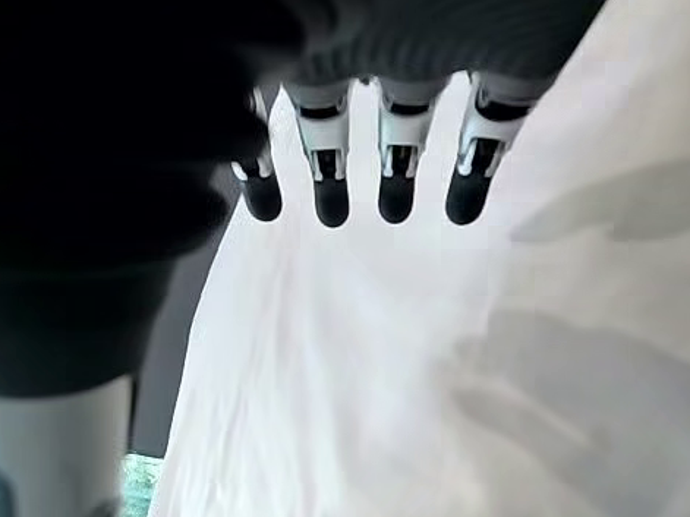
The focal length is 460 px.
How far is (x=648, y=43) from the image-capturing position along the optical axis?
17.9cm

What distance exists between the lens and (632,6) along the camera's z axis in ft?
0.622

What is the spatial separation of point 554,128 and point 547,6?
0.435ft

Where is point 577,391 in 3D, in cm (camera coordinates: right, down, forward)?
(7.6, 4.4, 15.2)

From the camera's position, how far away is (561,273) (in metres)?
0.172

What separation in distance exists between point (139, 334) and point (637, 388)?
143 mm

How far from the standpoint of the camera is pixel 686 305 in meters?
0.139

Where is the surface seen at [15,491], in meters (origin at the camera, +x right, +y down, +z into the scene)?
(-0.046, 0.032, 0.060)

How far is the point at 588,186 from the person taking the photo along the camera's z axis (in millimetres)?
174

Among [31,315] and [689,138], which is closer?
[31,315]

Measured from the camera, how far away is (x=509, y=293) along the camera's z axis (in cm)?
18.4

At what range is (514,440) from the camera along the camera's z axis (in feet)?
0.532

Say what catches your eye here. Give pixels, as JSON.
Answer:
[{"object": "hanging duvet", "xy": [495, 403]}]

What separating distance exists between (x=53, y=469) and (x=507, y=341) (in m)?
0.156

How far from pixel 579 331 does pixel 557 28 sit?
0.365 feet

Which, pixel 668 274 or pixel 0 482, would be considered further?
pixel 668 274

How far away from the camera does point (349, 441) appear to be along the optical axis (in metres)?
0.231

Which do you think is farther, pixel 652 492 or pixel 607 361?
pixel 607 361
